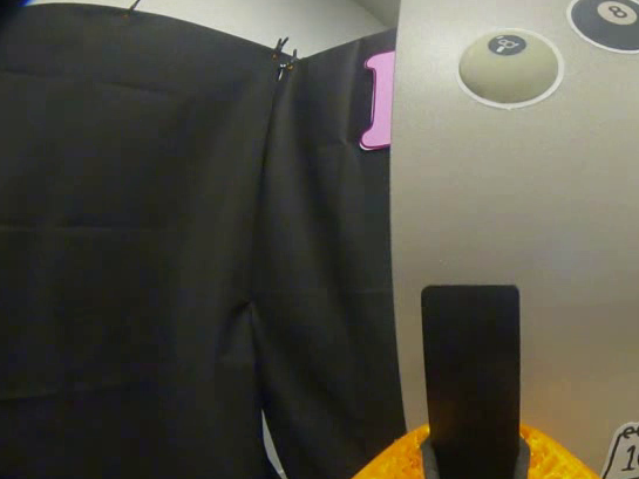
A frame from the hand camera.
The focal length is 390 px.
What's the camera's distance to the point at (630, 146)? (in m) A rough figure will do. Roughly 0.10 m from the viewpoint.
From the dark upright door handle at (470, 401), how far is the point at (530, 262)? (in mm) Somewhere around 59 mm.
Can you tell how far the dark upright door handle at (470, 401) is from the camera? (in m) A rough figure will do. About 0.10 m from the camera.
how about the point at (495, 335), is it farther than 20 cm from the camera No
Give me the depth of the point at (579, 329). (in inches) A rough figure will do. Its depth is about 4 in.
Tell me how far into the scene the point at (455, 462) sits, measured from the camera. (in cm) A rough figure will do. Depth: 10 cm.
